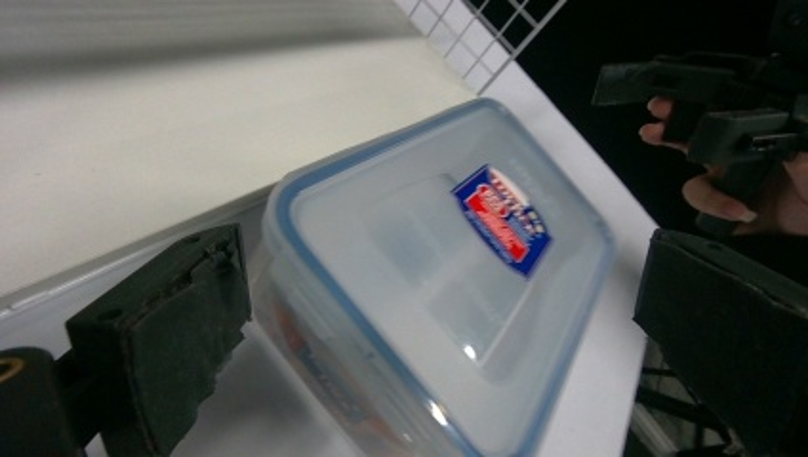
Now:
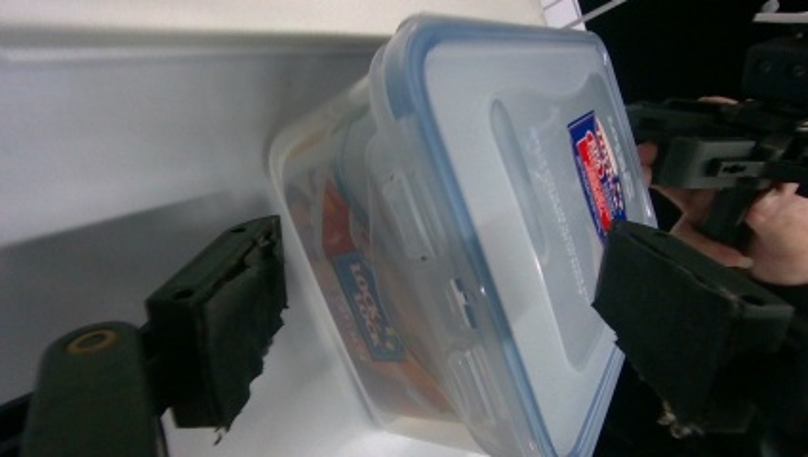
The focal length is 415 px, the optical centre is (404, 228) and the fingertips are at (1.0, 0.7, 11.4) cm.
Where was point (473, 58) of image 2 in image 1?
[338, 183]
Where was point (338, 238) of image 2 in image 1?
[294, 338]
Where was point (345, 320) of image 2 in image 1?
[324, 398]
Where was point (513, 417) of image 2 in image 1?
[433, 438]
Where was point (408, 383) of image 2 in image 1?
[381, 435]
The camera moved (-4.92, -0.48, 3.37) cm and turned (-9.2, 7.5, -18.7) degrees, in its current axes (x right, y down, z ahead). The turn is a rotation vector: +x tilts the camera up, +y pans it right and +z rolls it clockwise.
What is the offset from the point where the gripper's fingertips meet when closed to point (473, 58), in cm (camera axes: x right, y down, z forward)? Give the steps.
Same point in image 1: (338, 183)
Lens distortion: small
Without the rotation = (338, 183) rotated by (9.2, -7.5, 18.7) degrees = (309, 83)
Disparity in x = 309 - 473 = -164 px
Pixels from centre = 309 - 404 = -95 px
Depth = (focal length × move right - pixels from centre × move ahead) / disparity = (415 × (-4.92) - (-95) × 3.37) / (-164) = (-2041.8 - (-320.15)) / (-164) = -1721.65 / (-164) = 10.5 cm
Right of the camera = (x - centre x) × depth / focal length = (473 - 404) × 10.5 / 415 = 1.7 cm
Down from the camera = (y - centre y) × depth / focal length = (58 - 228) × 10.5 / 415 = -4.3 cm
Offset = (right, down, depth) - fingertips = (1.7, -4.3, 10.5) - (1.0, 0.7, 11.4) = (0.7, -5.0, -0.9) cm
Between the fingers? no
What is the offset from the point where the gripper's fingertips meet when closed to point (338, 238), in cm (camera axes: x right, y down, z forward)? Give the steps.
Same point in image 1: (294, 338)
Lens distortion: small
Without the rotation = (294, 338) rotated by (9.2, -7.5, 18.7) degrees = (217, 223)
Disparity in x = 217 - 338 = -121 px
Pixels from centre = 217 - 404 = -187 px
Depth = (focal length × move right - pixels from centre × move ahead) / disparity = (415 × (-4.92) - (-187) × 3.37) / (-121) = (-2041.8 - (-630.19)) / (-121) = -1411.61 / (-121) = 11.7 cm
Right of the camera = (x - centre x) × depth / focal length = (338 - 404) × 11.7 / 415 = -1.9 cm
Down from the camera = (y - centre y) × depth / focal length = (238 - 228) × 11.7 / 415 = 0.3 cm
Offset = (right, down, depth) - fingertips = (-1.9, 0.3, 11.7) - (1.0, 0.7, 11.4) = (-2.9, -0.4, 0.3) cm
Between the fingers? maybe
